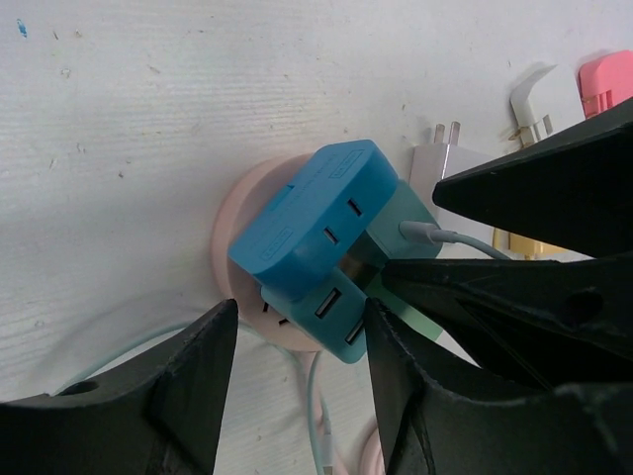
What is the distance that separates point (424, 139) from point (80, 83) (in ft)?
0.609

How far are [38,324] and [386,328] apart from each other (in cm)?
14.8

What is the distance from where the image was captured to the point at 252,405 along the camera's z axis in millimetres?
212

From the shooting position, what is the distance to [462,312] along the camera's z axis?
118 millimetres

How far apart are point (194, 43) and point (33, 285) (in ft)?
0.414

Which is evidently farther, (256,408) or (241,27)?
(256,408)

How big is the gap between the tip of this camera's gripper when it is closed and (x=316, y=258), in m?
0.031

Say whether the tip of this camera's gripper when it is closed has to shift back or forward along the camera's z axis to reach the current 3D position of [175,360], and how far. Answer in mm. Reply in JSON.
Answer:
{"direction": "back", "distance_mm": 60}

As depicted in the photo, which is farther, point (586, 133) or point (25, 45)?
point (25, 45)

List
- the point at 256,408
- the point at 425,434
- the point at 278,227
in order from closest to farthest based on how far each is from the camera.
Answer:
the point at 425,434 < the point at 278,227 < the point at 256,408

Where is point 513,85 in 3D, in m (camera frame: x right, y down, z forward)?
(0.137, -0.111, 0.274)

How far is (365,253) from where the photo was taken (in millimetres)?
161

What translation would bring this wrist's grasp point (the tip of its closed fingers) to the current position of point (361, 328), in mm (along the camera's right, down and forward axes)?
(23, 9, 0)

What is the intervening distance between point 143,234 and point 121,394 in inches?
4.86

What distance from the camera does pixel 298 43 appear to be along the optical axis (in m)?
0.197

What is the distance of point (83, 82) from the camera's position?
0.517 ft

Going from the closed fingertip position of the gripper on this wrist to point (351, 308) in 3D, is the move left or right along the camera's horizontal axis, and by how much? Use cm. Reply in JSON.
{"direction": "right", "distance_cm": 1.9}

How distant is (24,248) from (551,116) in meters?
0.326

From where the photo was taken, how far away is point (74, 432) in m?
0.047

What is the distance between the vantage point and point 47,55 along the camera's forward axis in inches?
5.95

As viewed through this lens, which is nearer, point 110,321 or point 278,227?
point 278,227

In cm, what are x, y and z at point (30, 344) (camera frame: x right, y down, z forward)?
(-12.4, 4.4, 16.1)

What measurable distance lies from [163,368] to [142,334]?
0.364 feet

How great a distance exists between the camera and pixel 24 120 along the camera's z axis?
5.92 inches

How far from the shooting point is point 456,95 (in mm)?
251

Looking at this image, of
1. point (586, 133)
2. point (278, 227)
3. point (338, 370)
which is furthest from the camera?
point (338, 370)

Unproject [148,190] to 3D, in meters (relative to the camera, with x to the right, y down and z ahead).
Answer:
(-0.079, -0.023, 0.174)
